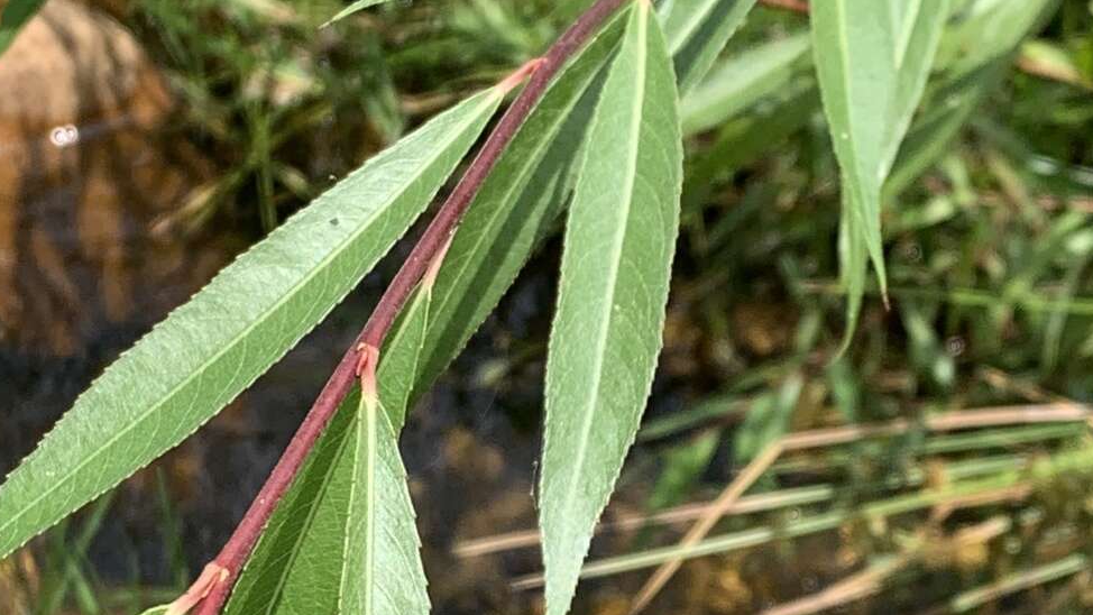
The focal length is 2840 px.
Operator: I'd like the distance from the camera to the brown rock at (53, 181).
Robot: ~41 inches
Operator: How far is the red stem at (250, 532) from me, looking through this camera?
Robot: ~10 inches
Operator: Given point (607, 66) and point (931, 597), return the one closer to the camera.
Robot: point (607, 66)
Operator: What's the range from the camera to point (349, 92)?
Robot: ~37 inches
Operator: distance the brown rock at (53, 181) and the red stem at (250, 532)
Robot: ~32 inches
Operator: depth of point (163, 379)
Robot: ~10 inches
